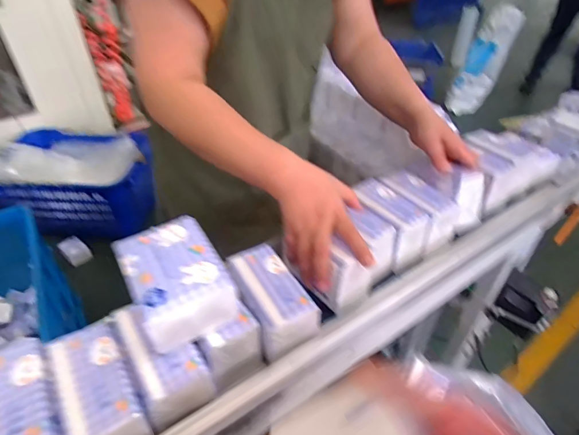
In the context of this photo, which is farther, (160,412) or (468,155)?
(468,155)

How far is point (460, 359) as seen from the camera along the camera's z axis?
104.0 centimetres

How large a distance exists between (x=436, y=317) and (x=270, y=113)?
91.6cm

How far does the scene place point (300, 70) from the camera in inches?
25.48

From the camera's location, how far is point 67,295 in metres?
1.367

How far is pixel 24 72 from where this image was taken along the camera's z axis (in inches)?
73.46

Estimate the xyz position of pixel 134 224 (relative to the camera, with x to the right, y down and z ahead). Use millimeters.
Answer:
(-710, 30, 1721)

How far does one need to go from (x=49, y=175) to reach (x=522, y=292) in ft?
6.496

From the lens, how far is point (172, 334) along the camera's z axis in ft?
1.211

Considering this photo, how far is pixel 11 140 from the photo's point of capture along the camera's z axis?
192.5 centimetres

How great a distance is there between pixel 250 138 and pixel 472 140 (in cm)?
46.5

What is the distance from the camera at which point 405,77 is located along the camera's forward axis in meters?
0.646

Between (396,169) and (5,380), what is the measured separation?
2.459ft

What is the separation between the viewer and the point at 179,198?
0.750m

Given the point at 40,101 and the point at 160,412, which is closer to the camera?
the point at 160,412

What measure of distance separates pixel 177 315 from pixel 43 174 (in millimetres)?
1847

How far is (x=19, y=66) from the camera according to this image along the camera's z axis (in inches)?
71.13

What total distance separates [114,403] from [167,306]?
0.097 metres

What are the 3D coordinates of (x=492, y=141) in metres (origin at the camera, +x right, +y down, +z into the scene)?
(0.389, -0.146, 0.720)

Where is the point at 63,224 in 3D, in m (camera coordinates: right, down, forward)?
(-1.141, 0.036, 1.897)

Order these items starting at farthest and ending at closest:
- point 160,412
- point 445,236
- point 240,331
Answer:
point 445,236 > point 240,331 > point 160,412

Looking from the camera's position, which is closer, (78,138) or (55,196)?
(55,196)

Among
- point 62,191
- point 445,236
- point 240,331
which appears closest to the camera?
point 240,331
